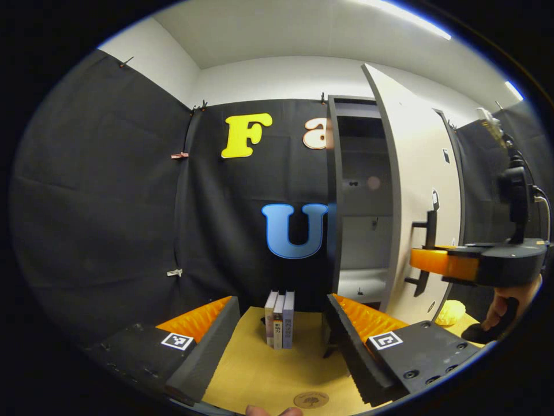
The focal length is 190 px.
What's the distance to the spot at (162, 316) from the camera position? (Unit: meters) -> Roughly 0.657 meters.
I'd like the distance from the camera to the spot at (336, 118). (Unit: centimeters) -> Roughly 42.1 centimeters.
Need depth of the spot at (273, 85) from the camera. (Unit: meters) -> Roughly 0.980 meters.
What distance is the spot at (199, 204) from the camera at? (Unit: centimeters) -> Roughly 94.6 centimeters.
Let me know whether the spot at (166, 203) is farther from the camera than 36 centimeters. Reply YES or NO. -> YES.
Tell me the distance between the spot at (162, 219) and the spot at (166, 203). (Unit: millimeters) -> Roughly 100 millimeters.
